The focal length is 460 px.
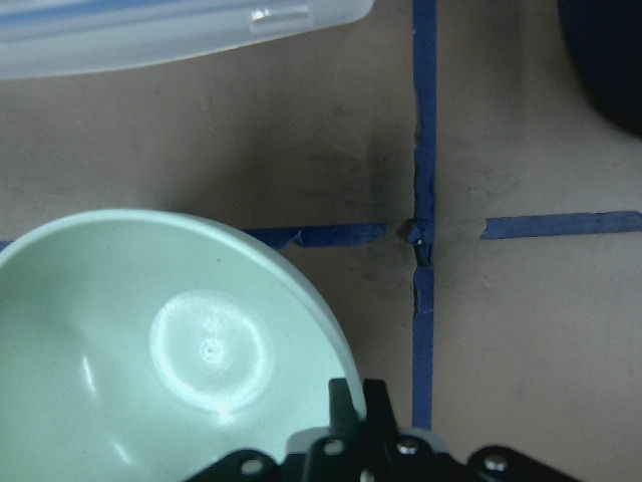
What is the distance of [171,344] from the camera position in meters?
0.19

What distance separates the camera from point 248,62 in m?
0.19

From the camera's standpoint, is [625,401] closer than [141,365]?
No

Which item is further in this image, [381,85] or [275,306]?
[381,85]

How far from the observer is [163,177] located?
0.20 metres

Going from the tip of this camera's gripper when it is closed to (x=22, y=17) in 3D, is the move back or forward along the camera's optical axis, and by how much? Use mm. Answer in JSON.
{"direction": "back", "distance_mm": 44}

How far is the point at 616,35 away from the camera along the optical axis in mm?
189

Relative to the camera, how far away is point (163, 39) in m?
0.13

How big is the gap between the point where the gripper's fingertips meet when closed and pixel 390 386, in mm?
75

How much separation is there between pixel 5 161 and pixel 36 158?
0.01 meters

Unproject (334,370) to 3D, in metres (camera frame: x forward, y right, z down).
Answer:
(0.163, 0.003, 0.046)

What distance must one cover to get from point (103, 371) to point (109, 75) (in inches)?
4.77

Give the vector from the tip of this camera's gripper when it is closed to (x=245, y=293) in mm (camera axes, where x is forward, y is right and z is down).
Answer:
(21, -43, -38)

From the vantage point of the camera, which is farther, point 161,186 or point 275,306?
point 161,186

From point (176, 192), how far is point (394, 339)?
12.3 cm

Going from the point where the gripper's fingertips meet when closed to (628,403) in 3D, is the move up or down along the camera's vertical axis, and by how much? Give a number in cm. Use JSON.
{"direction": "down", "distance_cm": 2.5}

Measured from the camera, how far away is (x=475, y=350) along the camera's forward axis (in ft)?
0.75

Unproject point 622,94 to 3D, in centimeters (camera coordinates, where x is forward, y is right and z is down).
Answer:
(19.9, 12.7, -6.2)

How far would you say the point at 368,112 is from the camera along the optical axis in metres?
0.20

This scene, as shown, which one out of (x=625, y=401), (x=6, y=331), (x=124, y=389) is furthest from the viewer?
(x=625, y=401)

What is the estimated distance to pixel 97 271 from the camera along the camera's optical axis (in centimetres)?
16.8

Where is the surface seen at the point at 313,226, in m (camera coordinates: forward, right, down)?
(0.211, -0.006, -0.005)

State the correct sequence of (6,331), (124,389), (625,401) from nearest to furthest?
(6,331)
(124,389)
(625,401)

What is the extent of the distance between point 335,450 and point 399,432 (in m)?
0.02

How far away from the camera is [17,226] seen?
20.5cm

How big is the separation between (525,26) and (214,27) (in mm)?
137

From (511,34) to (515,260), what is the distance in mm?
100
